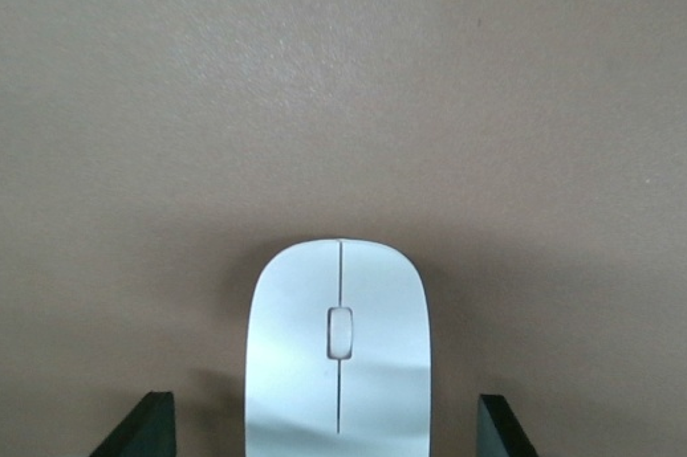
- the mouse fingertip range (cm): 1.6
